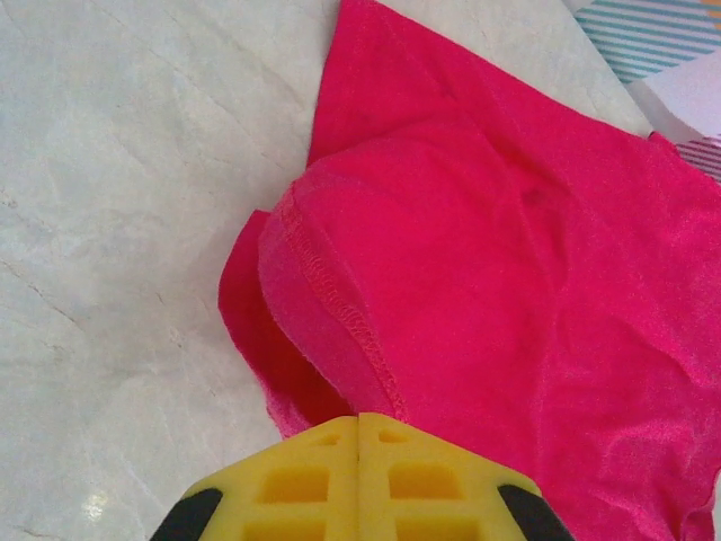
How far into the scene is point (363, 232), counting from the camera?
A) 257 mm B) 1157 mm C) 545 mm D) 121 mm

A

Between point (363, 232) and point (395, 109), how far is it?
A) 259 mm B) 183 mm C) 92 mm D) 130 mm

C

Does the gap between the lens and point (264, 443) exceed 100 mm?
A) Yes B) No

A

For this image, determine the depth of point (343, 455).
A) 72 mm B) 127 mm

A

